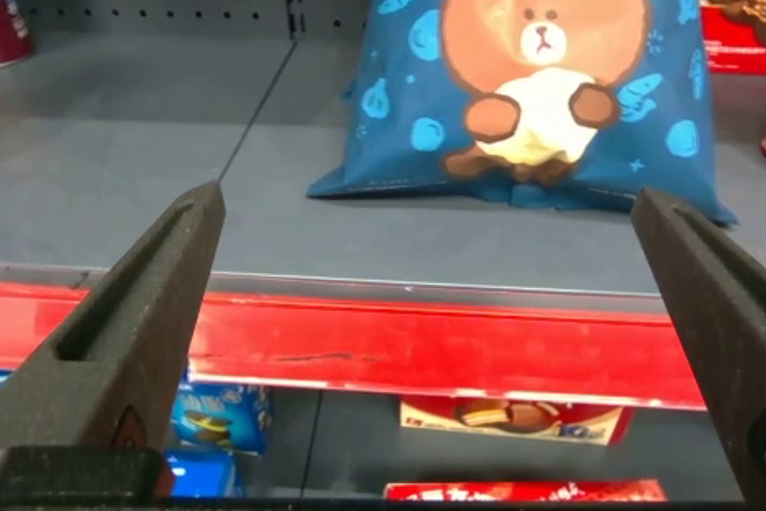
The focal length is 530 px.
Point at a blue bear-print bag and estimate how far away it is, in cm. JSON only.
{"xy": [529, 96], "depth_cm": 23.8}
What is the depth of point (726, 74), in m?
0.41
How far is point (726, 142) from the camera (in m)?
0.34
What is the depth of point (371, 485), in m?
0.59
